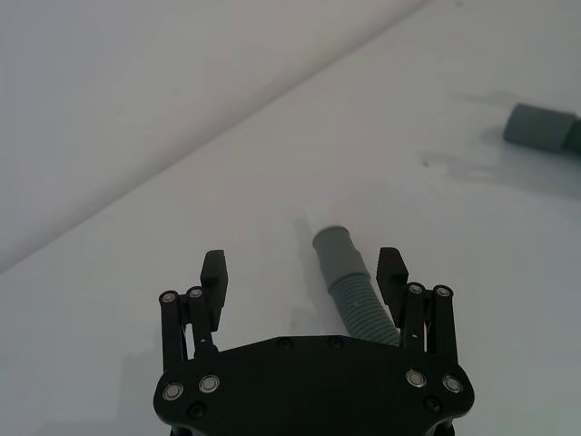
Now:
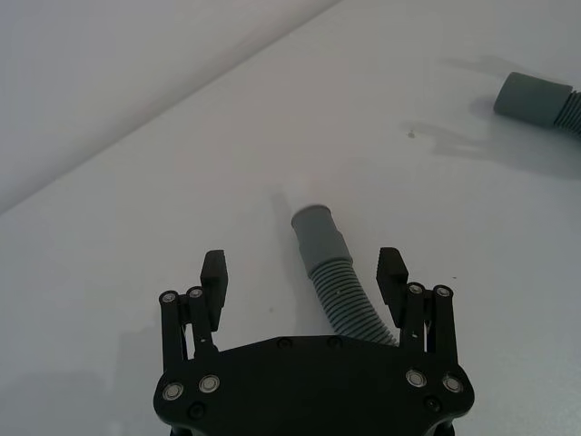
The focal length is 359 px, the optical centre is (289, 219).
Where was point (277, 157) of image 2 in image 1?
[300, 186]
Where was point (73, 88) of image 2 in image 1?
[121, 130]
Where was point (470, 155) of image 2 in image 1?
[482, 180]
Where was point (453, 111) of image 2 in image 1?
[464, 141]
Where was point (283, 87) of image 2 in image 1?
[305, 125]
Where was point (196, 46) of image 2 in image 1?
[227, 92]
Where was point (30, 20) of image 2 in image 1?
[92, 75]
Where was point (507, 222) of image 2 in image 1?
[520, 240]
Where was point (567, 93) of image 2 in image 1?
[571, 120]
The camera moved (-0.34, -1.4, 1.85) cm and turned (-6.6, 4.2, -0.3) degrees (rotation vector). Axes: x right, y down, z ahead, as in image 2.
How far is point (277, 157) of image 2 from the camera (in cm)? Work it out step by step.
In image 1: (300, 186)
Lens distortion: small
With the camera's turn undone = (300, 186) rotated by (6.6, -4.2, 0.3) degrees = (274, 144)
Shift in y = 144 − 157 = -13 px
Pixels from centre = 144 − 219 = -75 px
Depth = (focal length × move down − pixels from centre × move ahead) / shift = (359 × (-1.4) − (-75) × 1.85) / (-13) = (-502.6 − (-138.75)) / (-13) = -363.85 / (-13) = 28.0 cm
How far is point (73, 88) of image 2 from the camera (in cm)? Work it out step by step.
In image 1: (121, 130)
Lens distortion: small
With the camera's turn undone = (121, 130) rotated by (6.6, -4.2, 0.3) degrees = (81, 79)
Shift in y = 79 − 88 = -9 px, too small to triangulate
Estimated depth ≈ 27.9 cm
